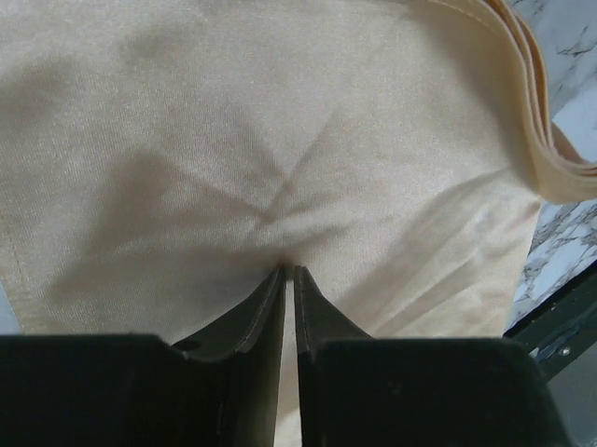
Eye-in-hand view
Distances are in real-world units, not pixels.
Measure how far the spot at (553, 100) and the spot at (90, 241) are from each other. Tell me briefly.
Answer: Approximately 21.5 centimetres.
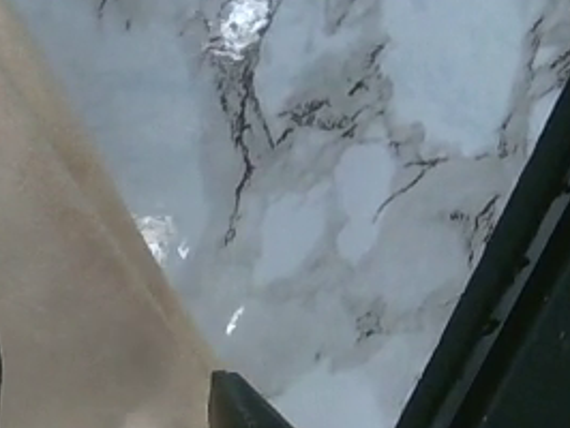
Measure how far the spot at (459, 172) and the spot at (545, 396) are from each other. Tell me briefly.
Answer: Approximately 6.6 centimetres.
